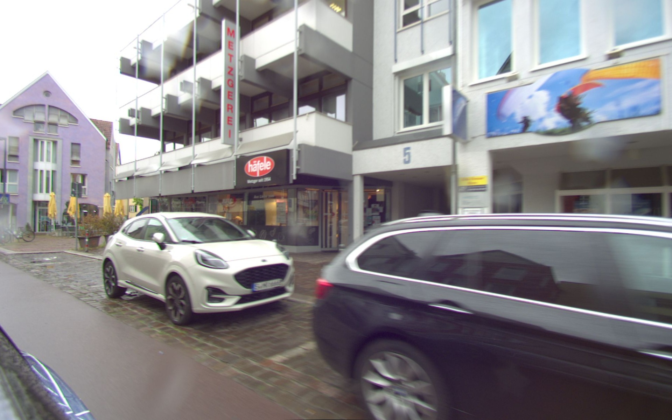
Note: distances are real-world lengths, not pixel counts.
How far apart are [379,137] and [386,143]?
1.56 ft

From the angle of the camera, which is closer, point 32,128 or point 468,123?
point 468,123

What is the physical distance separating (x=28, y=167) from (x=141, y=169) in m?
22.9

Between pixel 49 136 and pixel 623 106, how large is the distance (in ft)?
136

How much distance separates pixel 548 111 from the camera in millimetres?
7011

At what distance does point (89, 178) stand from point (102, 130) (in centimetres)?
970

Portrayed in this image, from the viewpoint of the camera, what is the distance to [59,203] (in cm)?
3298

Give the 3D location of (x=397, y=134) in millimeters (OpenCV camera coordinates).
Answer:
(2126, -2306, 11105)

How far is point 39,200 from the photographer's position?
1283 inches

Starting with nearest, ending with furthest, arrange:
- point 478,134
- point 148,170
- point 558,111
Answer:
point 558,111 → point 478,134 → point 148,170

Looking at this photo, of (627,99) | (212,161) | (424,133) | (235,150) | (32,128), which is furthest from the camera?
(32,128)

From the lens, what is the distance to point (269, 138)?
11.1 metres

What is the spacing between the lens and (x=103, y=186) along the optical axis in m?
35.0

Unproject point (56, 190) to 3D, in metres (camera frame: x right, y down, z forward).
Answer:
(-25.87, -1.65, 32.93)

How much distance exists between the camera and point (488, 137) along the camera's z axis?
776cm

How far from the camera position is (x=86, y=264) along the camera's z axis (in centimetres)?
1096

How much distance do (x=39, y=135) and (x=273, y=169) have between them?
110 ft

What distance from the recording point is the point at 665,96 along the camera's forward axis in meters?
5.91

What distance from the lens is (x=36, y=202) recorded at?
32847 millimetres

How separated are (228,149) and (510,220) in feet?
38.5

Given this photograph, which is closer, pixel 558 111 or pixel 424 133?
pixel 558 111

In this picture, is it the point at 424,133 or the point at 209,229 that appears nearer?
the point at 209,229

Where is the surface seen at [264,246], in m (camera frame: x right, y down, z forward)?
(-1.00, 0.54, 5.23)
